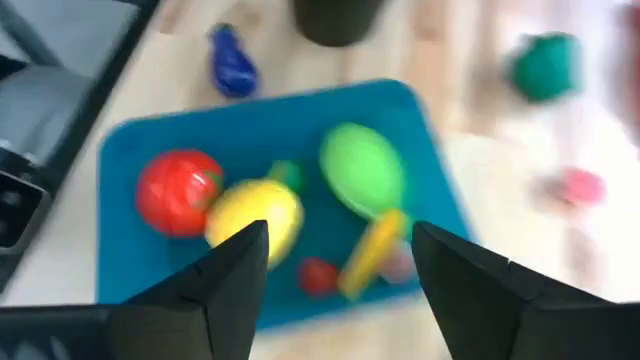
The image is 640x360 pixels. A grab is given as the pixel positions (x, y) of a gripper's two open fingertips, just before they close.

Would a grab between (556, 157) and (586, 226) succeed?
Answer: Yes

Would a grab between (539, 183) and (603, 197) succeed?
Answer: Yes

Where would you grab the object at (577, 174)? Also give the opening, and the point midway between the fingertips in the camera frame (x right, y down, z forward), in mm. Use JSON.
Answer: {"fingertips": [[551, 164], [591, 218]], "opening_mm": 47, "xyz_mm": [194, 9, 247]}

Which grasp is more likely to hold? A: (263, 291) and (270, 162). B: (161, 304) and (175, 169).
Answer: A

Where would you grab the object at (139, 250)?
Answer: [[277, 175], [296, 270]]

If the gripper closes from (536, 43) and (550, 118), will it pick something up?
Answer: Yes

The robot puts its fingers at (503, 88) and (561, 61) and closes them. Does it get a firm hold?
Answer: Yes

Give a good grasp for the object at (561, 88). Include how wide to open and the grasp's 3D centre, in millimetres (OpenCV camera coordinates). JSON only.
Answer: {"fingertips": [[511, 44], [566, 113]], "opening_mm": 78, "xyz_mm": [187, -86, 275]}

